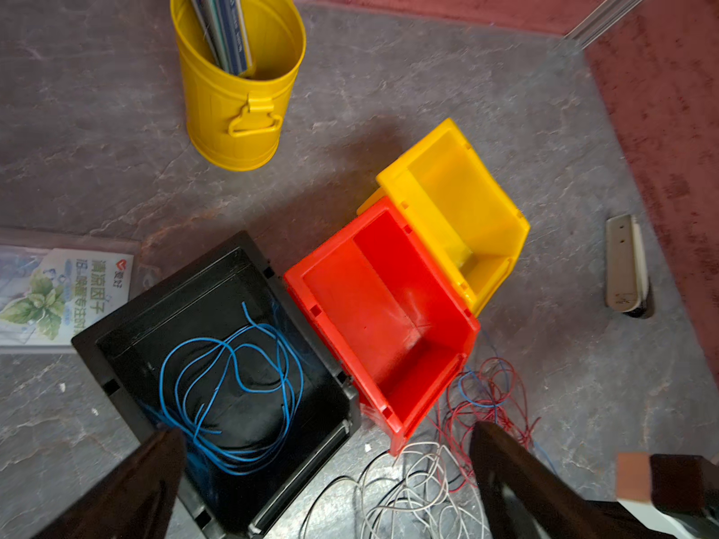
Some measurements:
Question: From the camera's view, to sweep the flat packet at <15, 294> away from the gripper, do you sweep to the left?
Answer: yes

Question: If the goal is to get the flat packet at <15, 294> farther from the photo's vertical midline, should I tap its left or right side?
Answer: right

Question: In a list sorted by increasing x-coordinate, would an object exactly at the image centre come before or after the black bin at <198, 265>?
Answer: after

